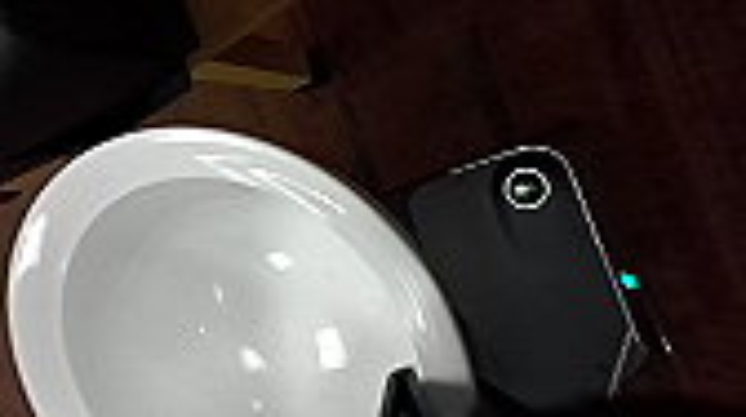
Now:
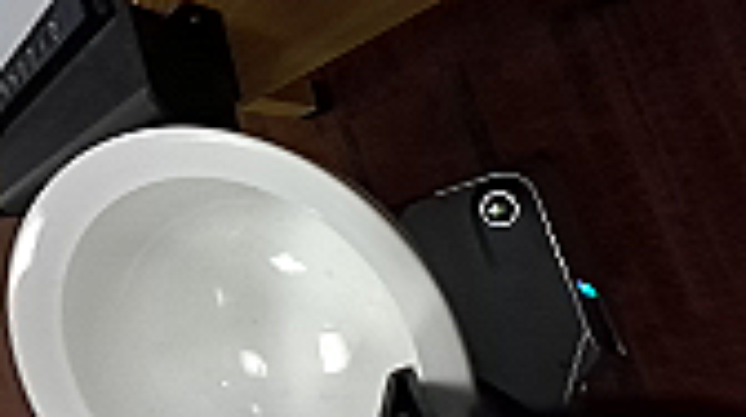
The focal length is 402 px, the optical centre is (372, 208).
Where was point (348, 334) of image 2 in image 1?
moved
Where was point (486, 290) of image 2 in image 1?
[509, 282]
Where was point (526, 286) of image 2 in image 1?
[558, 277]
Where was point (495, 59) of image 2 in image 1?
[512, 18]
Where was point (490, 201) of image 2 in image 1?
[516, 180]
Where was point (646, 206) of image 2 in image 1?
[686, 182]
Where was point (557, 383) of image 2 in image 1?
[594, 389]
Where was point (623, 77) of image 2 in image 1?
[664, 33]
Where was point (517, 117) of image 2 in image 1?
[538, 84]
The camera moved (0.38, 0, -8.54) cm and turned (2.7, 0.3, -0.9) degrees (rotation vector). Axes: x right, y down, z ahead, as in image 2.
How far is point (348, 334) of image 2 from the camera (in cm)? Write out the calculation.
Match in image 1: it moved, so can't triangulate
Estimated depth ≈ 15.7 cm
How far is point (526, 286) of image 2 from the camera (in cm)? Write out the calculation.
Match in image 1: (558, 277)
Lens distortion: small
With the camera's turn undone = (558, 277) rotated by (-2.7, -0.3, 0.9) degrees = (556, 299)
Parallax in x = 556 - 526 = 30 px
Pixels from centre = 556 - 372 = 184 px
Depth = (focal length * move right - pixels from centre * move ahead) / parallax = (402 * 0.38 - 184 * (-8.54)) / 30 = (152.76 - (-1571.36)) / 30 = 1724.12 / 30 = 57.5 cm
